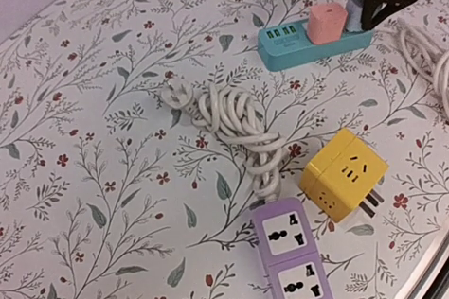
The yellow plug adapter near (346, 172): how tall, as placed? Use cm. 5.9 centimetres
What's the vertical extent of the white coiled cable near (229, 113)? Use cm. 4.6 centimetres
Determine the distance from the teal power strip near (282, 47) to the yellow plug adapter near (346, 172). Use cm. 18.1 centimetres
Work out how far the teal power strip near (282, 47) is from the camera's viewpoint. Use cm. 36.8 centimetres
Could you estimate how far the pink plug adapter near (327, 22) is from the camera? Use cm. 33.5 centimetres
